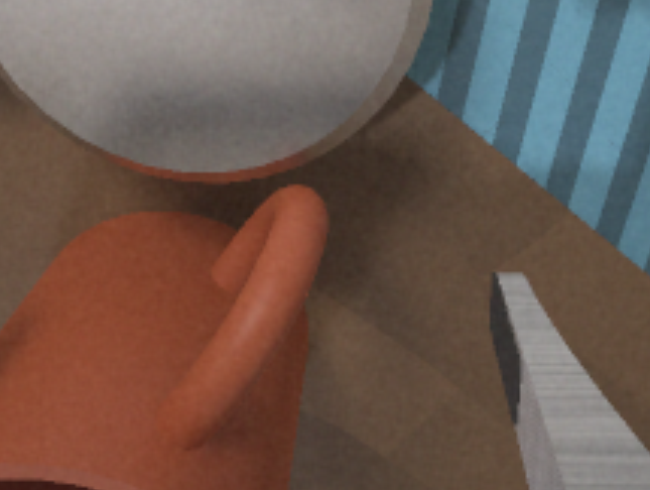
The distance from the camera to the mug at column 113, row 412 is 12.9 cm.
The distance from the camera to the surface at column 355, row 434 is 21.7 cm.
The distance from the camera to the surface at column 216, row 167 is 14.0 cm.
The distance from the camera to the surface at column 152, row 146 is 13.8 cm.
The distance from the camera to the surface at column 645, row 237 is 18.1 cm.
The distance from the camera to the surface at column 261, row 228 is 15.6 cm.
